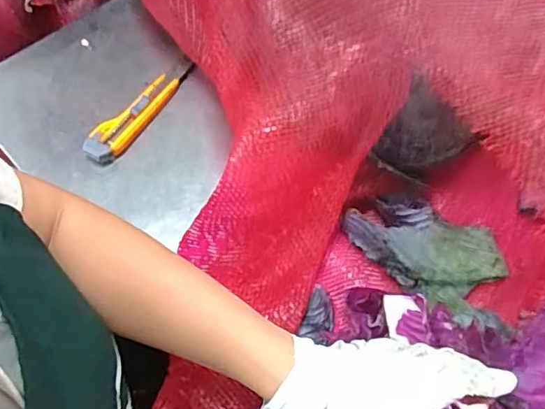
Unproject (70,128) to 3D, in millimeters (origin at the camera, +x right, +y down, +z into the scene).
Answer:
(-239, -90, 628)

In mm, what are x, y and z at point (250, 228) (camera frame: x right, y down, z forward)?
(-20, 21, 475)

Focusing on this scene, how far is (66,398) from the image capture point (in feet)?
0.928

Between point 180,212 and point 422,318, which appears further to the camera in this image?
point 180,212

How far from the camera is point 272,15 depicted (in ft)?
1.608

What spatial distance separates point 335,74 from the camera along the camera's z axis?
0.480 m

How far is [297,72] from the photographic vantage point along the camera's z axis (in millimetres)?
480

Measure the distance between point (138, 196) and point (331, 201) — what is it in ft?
0.728

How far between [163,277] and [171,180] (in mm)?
237

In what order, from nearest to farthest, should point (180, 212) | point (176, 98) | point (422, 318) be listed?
point (422, 318), point (180, 212), point (176, 98)

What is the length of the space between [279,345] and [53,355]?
148 millimetres

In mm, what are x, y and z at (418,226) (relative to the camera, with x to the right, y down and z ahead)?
(142, 22, 532)

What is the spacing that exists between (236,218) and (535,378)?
303 mm

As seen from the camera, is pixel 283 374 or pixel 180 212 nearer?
pixel 283 374

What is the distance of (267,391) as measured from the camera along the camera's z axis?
351mm

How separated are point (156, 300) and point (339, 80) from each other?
25.0 cm

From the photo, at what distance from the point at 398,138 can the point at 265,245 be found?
162mm

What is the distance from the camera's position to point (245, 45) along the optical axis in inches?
19.88

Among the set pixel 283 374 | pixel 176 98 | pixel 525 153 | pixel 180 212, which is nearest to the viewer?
pixel 283 374

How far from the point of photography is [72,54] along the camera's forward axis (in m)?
0.674

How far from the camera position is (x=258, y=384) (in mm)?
352

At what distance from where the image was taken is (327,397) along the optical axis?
1.164 ft

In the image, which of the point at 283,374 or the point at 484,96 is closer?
the point at 283,374
